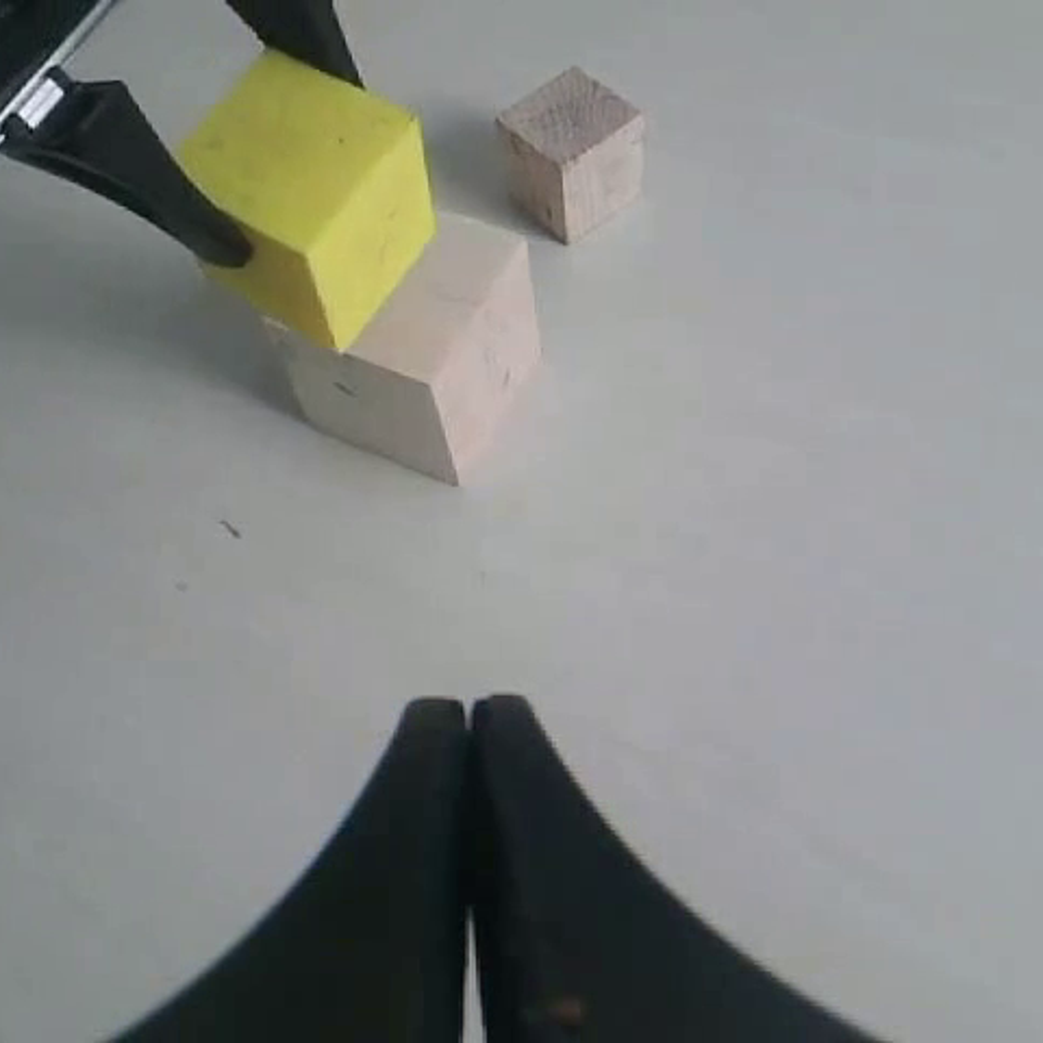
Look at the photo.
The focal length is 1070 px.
- I need the small wood cube near (572, 135) at the yellow cube near (316, 164). Do I move it left or right in the picture? Answer in JSON.
- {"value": "left"}
- Is the small wood cube near (572, 135) over 30 mm wide? Answer in JSON.
- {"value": true}
- Suppose the yellow cube near (316, 164) doesn't move. Would the small wood cube near (572, 135) have to travel farther from the camera or closer to the camera to reach it? Answer in JSON.
- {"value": "closer"}
